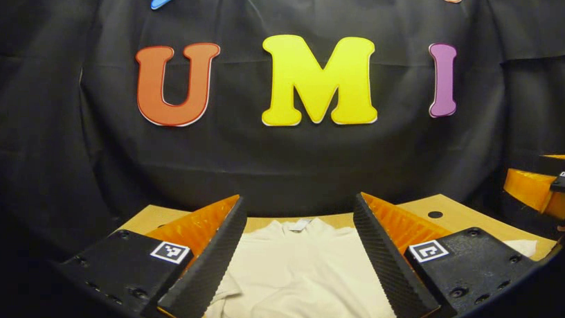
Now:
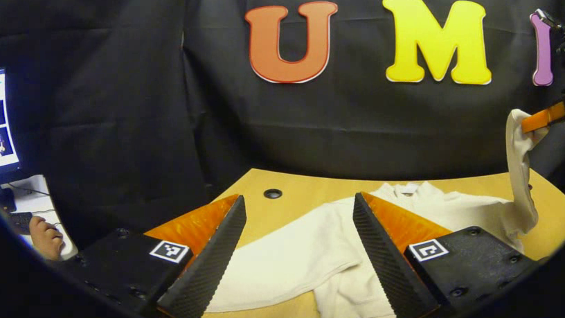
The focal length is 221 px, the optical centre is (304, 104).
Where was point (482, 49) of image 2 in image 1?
[367, 87]
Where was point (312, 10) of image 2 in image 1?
[196, 52]
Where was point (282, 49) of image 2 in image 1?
[166, 92]
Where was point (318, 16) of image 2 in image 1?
[201, 59]
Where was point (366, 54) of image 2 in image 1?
[245, 97]
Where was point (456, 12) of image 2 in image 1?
[340, 50]
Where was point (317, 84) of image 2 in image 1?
[198, 128]
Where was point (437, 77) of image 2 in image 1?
[316, 119]
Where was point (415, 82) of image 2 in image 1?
[292, 125]
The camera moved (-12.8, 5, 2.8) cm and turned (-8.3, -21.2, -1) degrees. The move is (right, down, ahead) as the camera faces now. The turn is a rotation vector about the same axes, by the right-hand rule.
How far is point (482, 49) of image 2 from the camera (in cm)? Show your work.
Same point in image 1: (367, 87)
Lens distortion: too large to triangulate
Depth by eye ≈ 51.6 cm
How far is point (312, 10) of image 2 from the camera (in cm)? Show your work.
Same point in image 1: (196, 52)
Lens distortion: too large to triangulate
Depth by eye ≈ 66.6 cm
